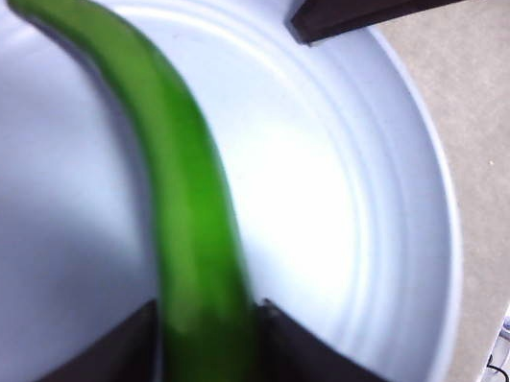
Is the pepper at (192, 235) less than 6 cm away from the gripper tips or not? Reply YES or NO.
YES
